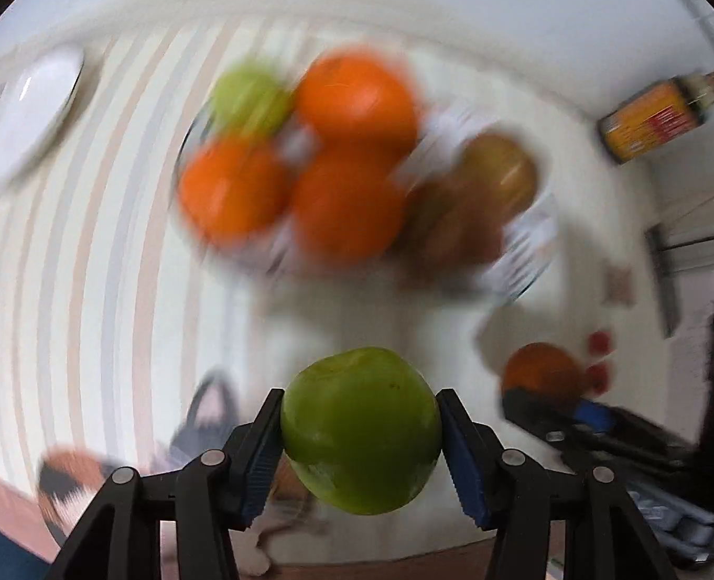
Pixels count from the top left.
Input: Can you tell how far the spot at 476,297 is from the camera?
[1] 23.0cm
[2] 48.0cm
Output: [1]
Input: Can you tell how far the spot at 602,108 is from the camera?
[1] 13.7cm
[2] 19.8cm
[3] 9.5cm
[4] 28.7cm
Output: [4]
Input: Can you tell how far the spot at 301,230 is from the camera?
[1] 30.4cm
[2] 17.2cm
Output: [2]
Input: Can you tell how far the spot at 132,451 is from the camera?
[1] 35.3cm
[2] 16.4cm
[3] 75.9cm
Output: [2]
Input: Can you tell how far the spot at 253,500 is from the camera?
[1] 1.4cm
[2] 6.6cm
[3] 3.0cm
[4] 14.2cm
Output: [2]
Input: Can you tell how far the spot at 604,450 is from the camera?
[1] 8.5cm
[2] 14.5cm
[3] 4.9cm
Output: [1]
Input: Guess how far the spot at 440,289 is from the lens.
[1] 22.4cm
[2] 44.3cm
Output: [1]
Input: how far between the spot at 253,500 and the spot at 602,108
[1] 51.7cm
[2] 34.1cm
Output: [1]
